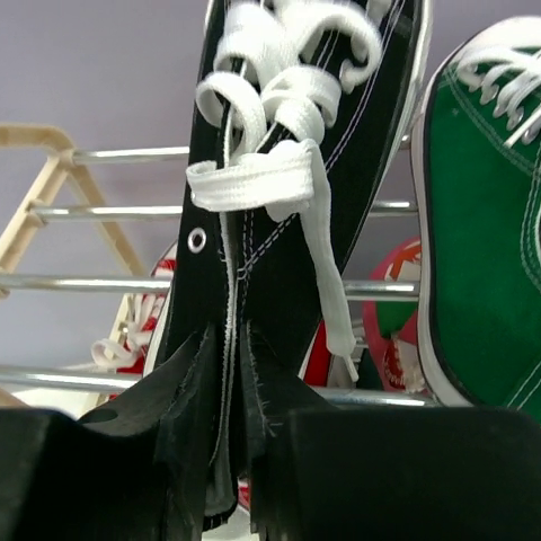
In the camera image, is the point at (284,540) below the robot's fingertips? yes
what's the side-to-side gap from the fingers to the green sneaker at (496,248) 0.099 meters to the right
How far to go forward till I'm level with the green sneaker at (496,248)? 0.031 meters
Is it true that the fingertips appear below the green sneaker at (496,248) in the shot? yes
